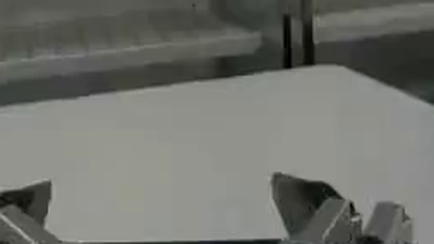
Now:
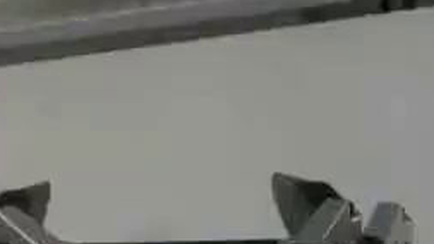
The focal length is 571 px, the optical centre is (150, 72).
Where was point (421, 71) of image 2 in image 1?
[305, 126]
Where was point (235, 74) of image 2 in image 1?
[134, 128]
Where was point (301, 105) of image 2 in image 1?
[192, 160]
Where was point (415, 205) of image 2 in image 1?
out of view
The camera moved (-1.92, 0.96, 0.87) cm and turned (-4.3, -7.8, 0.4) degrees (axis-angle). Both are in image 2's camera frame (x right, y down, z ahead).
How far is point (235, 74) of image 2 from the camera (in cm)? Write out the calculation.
In image 1: (134, 128)
Lens distortion: small
With the camera's turn undone = (134, 128) rotated by (4.3, 7.8, -0.4) degrees = (212, 85)
Shift in x = 212 - 235 = -23 px
Pixels from centre = 212 - 150 = 62 px
Depth = (focal length * move right - pixels from centre * move ahead) / shift = (571 * (-1.92) - 62 * 0.87) / (-23) = (-1096.32 - 53.94) / (-23) = -1150.26 / (-23) = 50.0 cm
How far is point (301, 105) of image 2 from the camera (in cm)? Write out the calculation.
In image 1: (192, 160)
Lens distortion: small
With the camera's turn undone = (192, 160) rotated by (4.3, 7.8, -0.4) degrees = (271, 117)
Shift in x = 271 - 301 = -30 px
Pixels from centre = 271 - 150 = 121 px
Depth = (focal length * move right - pixels from centre * move ahead) / shift = (571 * (-1.92) - 121 * 0.87) / (-30) = (-1096.32 - 105.27) / (-30) = -1201.59 / (-30) = 40.1 cm
